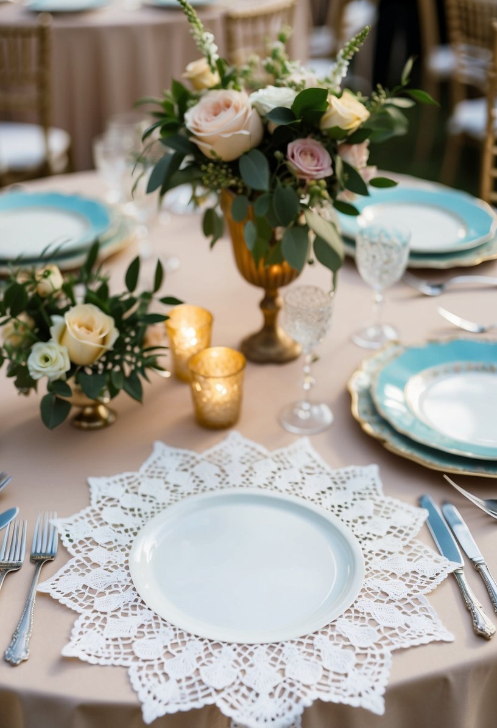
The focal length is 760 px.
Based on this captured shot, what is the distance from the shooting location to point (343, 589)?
0.88 meters

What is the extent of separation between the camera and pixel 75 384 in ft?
3.71

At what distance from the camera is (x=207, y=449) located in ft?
3.68

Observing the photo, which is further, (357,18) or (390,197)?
(357,18)

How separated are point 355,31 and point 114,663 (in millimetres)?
4472

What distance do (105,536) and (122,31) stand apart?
2.82 metres

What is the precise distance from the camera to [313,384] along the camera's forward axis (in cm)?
126

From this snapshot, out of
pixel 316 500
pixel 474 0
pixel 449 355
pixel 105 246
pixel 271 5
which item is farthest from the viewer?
pixel 474 0

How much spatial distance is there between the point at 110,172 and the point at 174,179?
51 cm

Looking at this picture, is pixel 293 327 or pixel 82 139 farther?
pixel 82 139

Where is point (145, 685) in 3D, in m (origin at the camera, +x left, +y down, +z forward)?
(0.10, 0.32, 0.76)

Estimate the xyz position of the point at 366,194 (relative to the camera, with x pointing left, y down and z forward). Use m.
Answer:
(-0.18, -0.25, 1.14)

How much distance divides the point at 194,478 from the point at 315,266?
690 mm

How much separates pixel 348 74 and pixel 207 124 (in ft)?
16.0

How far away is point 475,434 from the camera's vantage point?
1129mm

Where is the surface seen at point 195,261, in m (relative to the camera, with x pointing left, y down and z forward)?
(0.11, -0.22, 1.64)

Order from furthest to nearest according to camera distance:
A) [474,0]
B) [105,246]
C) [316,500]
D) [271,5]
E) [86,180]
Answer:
[474,0] → [271,5] → [86,180] → [105,246] → [316,500]

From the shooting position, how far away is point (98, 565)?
0.92m

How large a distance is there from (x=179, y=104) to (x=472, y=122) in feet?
9.13

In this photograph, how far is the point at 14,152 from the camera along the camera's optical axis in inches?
125

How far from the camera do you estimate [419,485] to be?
3.46ft

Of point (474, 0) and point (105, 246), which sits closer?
point (105, 246)

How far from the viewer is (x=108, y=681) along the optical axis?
30.3 inches
